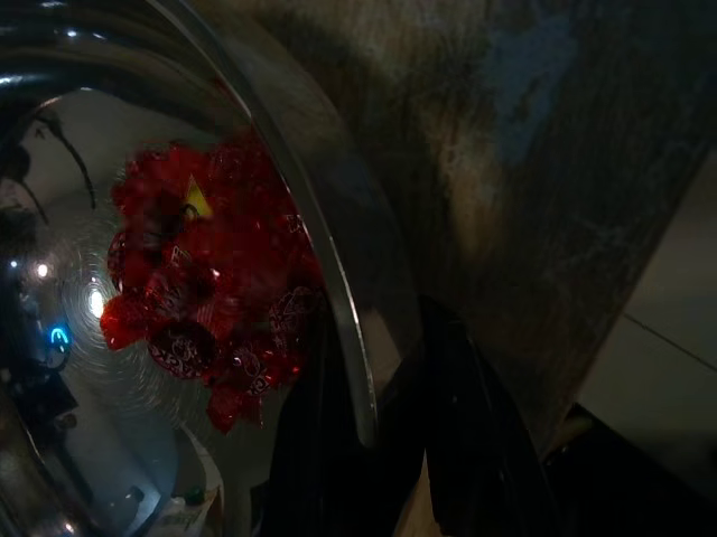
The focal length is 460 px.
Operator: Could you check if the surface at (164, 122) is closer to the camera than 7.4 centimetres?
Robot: no
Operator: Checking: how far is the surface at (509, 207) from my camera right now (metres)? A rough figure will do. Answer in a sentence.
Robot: In camera coordinates, the surface at (509, 207) has a depth of 0.10 metres.
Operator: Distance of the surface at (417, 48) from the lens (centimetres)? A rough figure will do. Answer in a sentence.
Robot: The distance between the lens and the surface at (417, 48) is 11 centimetres.
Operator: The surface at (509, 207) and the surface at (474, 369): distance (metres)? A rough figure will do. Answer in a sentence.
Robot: The surface at (509, 207) and the surface at (474, 369) sit about 0.05 metres from each other.
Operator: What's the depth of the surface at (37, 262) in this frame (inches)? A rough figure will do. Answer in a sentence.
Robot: Along the camera's viewing axis, the surface at (37, 262) is 6 inches out.
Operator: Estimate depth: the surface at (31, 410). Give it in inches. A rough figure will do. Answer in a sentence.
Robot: The z-distance from the camera to the surface at (31, 410) is 7 inches.
